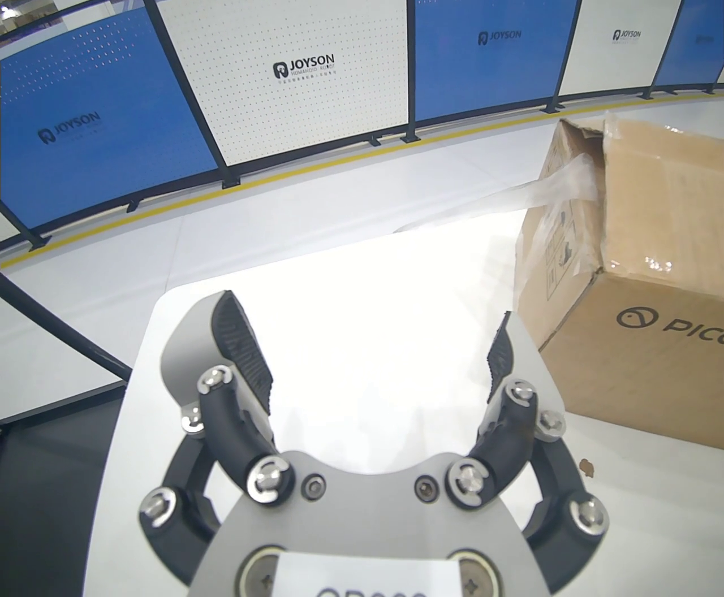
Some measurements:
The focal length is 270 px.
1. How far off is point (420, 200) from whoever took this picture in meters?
1.62 meters.
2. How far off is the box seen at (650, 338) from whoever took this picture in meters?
0.15 meters.
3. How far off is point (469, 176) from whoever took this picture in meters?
1.77 meters.
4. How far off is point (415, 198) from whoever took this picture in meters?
1.65 meters.
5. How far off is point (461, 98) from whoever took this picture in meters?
2.23 meters.
